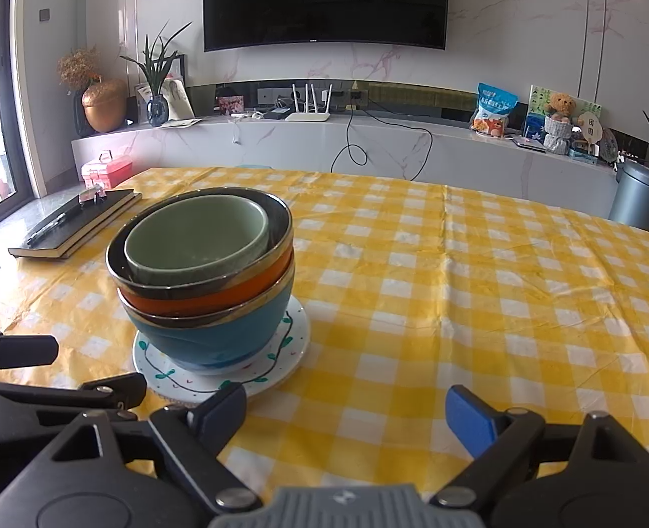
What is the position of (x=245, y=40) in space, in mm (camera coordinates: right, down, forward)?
(-406, -1129, 1615)

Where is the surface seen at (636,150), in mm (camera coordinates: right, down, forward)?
(1615, -653, 1394)

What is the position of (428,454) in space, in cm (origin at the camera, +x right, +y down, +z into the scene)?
(6.6, 12.1, 21.2)

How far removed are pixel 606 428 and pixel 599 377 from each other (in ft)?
0.859

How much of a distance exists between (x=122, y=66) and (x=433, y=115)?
187.0cm

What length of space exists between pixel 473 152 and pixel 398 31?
0.650m

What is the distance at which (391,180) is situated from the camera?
2.105 ft

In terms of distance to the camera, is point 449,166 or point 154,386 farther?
point 449,166

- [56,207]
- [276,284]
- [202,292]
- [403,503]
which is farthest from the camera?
[56,207]

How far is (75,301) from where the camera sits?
353mm

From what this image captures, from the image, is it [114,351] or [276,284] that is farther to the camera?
[114,351]

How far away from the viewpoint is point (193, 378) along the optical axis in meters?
0.254

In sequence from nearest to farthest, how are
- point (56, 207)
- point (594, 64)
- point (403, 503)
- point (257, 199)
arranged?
point (403, 503)
point (257, 199)
point (594, 64)
point (56, 207)

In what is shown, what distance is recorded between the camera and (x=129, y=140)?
1870 mm

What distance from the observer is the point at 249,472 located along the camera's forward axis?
0.204m

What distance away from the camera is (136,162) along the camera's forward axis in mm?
1918

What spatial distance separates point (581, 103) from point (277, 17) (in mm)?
1516

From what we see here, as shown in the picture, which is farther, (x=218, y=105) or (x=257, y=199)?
(x=218, y=105)

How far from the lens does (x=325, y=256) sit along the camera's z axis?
423mm

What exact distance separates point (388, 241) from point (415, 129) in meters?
1.252

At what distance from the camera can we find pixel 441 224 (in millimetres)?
495

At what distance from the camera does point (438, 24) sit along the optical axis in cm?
136.5

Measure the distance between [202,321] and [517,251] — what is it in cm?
39.8
